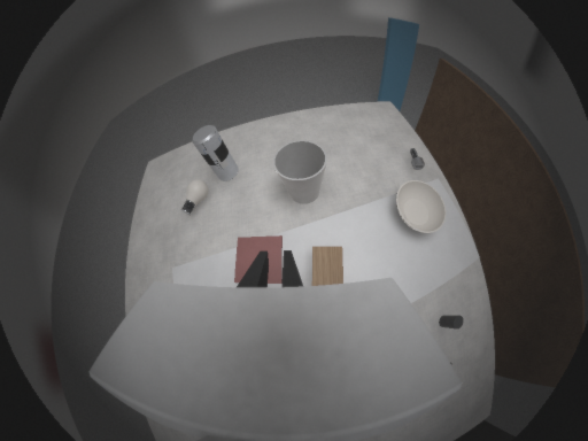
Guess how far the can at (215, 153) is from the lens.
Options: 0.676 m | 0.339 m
0.339 m
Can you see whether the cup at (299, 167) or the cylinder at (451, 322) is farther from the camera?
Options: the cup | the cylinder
the cup
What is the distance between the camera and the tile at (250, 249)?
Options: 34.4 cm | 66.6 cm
34.4 cm
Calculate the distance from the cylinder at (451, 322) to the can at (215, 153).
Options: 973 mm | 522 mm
522 mm
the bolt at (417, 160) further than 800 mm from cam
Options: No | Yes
No
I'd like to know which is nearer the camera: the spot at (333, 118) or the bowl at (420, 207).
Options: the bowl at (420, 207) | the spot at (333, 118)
the bowl at (420, 207)
